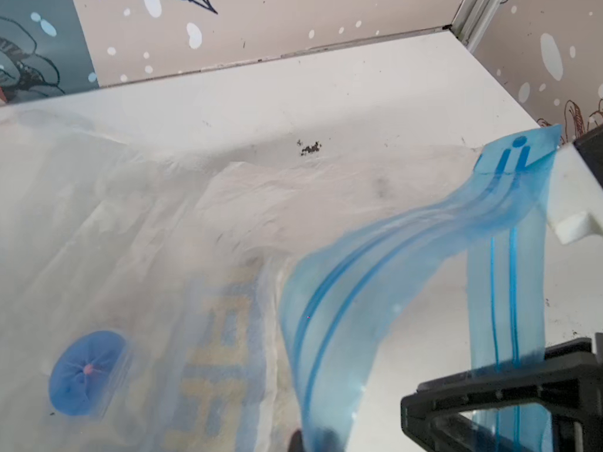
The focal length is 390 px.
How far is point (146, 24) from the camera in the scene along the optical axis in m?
0.431

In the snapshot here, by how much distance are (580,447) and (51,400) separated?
0.982ft

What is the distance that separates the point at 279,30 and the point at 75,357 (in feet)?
1.376

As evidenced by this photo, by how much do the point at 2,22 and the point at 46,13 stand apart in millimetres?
37

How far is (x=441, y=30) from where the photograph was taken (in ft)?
2.154

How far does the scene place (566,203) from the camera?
0.446ft

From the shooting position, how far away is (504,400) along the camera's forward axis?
14.5 cm

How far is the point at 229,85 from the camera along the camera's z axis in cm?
46.4

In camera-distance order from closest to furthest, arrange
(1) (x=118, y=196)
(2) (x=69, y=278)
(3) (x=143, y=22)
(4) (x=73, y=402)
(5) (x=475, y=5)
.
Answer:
(4) (x=73, y=402)
(2) (x=69, y=278)
(1) (x=118, y=196)
(3) (x=143, y=22)
(5) (x=475, y=5)

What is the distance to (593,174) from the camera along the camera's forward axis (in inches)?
5.27

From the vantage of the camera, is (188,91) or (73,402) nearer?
(73,402)

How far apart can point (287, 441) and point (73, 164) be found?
0.965ft

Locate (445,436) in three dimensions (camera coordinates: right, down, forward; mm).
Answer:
(60, 82, 163)

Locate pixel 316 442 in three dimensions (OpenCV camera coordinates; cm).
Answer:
(0.4, 4.5, 8.7)

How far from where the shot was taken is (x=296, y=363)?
0.352 ft

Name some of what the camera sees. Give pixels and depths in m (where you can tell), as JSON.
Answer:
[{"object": "blue zip strip", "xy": [390, 247]}, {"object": "folded towel", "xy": [215, 368]}, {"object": "round blue valve", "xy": [86, 373], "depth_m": 0.283}]

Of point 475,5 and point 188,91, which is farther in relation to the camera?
point 475,5

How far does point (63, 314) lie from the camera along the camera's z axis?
0.988 feet
